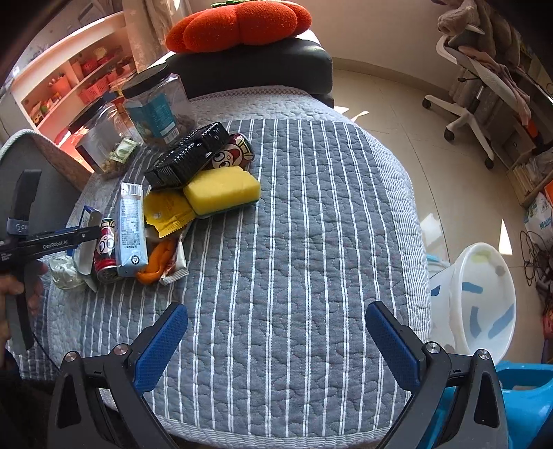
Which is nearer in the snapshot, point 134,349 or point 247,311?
point 134,349

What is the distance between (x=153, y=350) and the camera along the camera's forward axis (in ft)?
0.23

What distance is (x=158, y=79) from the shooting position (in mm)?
223

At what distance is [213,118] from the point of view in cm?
36.4

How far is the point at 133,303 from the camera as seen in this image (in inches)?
9.27

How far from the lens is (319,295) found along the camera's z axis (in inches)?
9.32

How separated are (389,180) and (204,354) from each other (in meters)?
0.35

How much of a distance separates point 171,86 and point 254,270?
333mm

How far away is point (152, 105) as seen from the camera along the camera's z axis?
245mm

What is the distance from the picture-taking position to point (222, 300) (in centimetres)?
23.7

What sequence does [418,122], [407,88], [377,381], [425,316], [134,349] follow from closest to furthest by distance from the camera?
1. [134,349]
2. [377,381]
3. [425,316]
4. [418,122]
5. [407,88]

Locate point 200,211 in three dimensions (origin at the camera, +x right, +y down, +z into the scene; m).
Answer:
(-0.087, -0.035, 0.229)

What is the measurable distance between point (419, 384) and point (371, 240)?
0.22 metres

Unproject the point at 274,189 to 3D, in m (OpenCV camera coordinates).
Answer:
(-0.004, -0.076, 0.295)

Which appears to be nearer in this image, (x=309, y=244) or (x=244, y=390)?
(x=244, y=390)

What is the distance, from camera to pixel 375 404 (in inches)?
6.87

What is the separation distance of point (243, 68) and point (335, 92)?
75.0 cm
